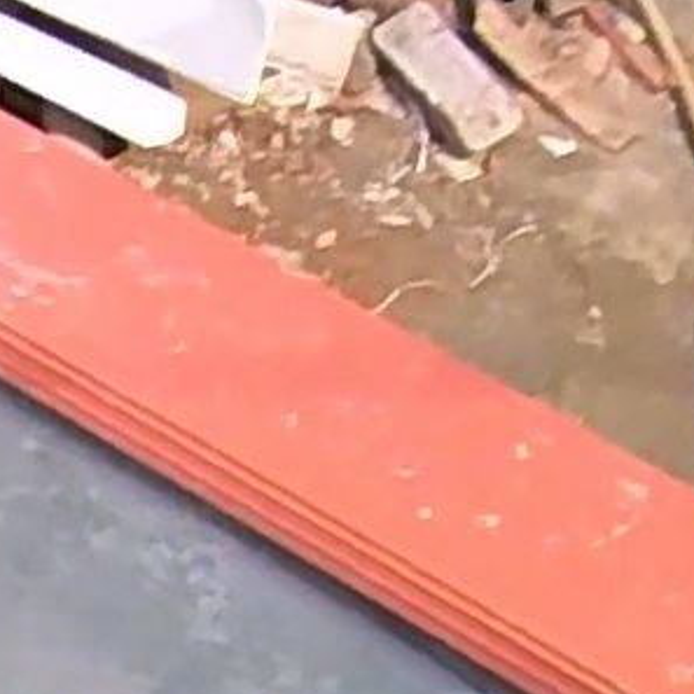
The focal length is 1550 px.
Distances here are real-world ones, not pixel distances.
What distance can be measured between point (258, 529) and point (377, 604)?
12.9cm

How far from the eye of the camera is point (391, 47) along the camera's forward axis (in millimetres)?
1767

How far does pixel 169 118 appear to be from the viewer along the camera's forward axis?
1578 mm

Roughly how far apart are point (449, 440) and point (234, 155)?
0.507 metres

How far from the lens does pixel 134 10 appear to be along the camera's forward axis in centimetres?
156.5

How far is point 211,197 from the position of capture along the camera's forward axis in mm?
1700

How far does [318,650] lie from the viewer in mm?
1379

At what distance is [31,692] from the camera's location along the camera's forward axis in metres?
1.353

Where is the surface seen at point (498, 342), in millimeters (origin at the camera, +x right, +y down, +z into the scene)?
(159, -5, 1642)

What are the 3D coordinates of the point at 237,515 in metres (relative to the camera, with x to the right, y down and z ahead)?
(-0.099, 0.151, 1.384)

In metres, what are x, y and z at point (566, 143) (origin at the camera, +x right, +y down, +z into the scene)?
(0.242, -0.224, 1.743)

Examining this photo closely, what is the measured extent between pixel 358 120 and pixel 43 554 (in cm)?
61.4

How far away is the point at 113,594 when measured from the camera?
1423 mm

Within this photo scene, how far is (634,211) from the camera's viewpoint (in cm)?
170.1

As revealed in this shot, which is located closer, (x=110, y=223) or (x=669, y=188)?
(x=110, y=223)

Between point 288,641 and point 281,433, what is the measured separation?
0.189 m

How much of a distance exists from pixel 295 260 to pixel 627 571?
1.679 feet

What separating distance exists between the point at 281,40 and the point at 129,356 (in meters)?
0.506

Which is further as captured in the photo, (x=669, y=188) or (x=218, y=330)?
(x=669, y=188)

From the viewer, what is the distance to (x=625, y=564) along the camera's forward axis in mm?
1311
